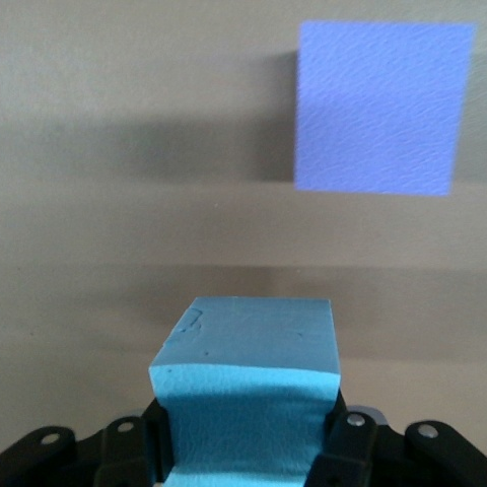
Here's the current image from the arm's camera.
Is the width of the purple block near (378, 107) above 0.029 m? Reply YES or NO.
YES.
